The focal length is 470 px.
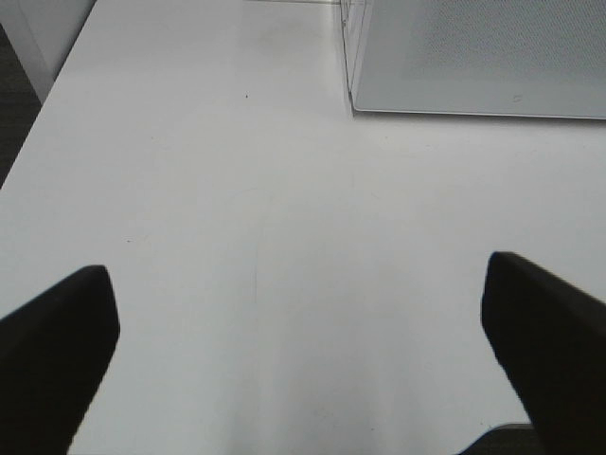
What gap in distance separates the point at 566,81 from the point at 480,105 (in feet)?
0.283

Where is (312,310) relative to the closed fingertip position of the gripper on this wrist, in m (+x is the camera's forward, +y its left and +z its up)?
(0.259, -0.010, -0.053)

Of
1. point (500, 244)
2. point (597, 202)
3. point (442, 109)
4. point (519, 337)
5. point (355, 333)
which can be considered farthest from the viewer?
point (442, 109)

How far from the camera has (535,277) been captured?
104 mm

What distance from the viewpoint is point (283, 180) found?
1.543 ft

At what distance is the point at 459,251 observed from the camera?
0.424 metres

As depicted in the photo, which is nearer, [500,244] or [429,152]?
[500,244]

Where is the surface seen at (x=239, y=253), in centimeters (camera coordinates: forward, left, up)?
(41.2, 5.5, -4.1)

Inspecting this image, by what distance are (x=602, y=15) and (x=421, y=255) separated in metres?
0.280

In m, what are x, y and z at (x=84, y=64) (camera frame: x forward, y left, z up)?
(0.577, 0.265, 0.173)

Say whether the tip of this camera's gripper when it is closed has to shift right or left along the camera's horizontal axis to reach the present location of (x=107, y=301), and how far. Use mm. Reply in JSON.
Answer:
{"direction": "left", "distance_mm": 48}

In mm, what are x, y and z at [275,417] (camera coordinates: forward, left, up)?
(327, 18, -146)

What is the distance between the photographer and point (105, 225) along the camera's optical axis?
42.6 cm

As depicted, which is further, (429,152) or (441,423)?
(429,152)

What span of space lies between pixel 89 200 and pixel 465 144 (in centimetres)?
39.0

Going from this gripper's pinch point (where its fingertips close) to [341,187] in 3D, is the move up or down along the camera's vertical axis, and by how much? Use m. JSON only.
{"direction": "up", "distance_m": 0.051}

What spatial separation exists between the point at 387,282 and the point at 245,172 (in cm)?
18.1

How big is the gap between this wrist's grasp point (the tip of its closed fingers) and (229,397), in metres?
0.243

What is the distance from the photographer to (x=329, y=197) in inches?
18.05

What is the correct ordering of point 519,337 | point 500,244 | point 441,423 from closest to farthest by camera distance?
point 519,337, point 441,423, point 500,244

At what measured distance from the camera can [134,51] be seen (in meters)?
0.599

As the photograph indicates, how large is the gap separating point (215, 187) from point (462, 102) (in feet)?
0.932

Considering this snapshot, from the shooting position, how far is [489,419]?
33.3 centimetres

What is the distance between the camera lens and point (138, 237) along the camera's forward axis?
0.418m

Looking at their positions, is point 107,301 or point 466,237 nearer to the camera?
point 107,301

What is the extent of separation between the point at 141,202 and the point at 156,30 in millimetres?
302

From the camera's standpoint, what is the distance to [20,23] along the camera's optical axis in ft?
1.664
